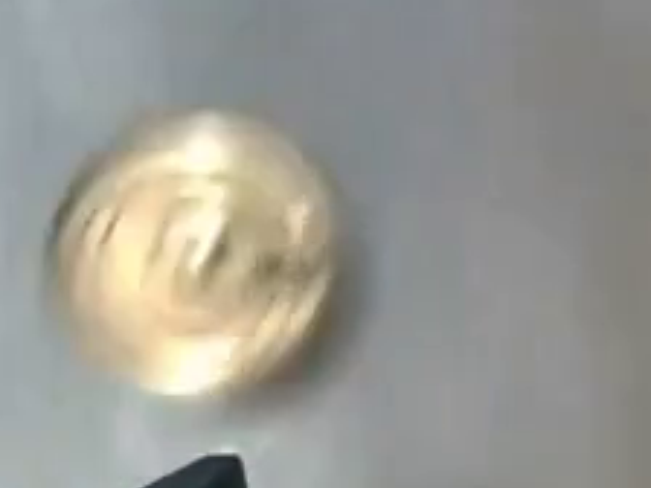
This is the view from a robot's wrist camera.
Work out how far the surface at x=117, y=329 is from the camera's viewpoint. Report lengths in centimeters.
Answer:
29.5 centimetres
Measure the straight-line distance from the surface at x=492, y=422 to the surface at x=518, y=297. Report lengths in centimeters.
Answer:
4.6 centimetres
Distance of the surface at x=219, y=228 from the lens in centimeters?
Answer:
30.3 centimetres
